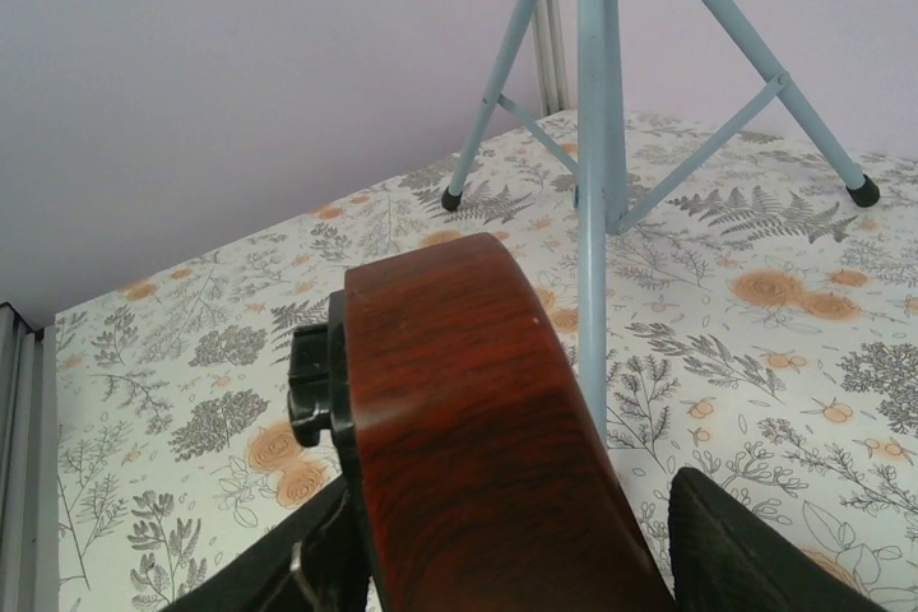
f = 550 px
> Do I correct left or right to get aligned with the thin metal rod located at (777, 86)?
right
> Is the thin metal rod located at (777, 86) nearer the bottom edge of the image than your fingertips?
no
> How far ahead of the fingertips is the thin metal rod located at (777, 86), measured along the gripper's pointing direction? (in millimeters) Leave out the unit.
335
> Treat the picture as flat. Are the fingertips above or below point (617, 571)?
above
